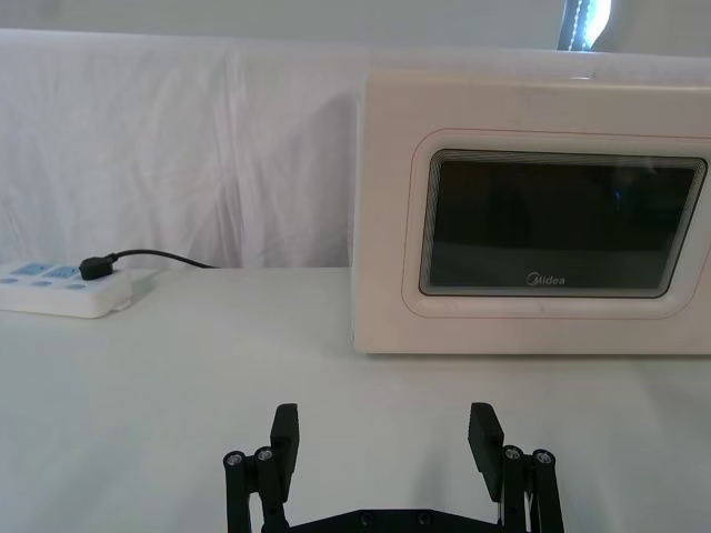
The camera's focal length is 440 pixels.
(1) Need depth of the power strip at pixel (62, 289) from the camera. In cm, please. Just the number.
Solution: 47.0
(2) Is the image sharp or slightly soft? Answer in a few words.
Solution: Slightly soft
(3) Where along the depth axis is the point at (539, 137), counting from the camera (cm)? Just the number.
Solution: 33.2
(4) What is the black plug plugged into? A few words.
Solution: The white power strip
(5) Guess how far the point at (256, 251) is from the lens. In cm, please. Just the number.
Solution: 68.3
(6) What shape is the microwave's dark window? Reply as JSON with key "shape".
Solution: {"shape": "rectangle"}
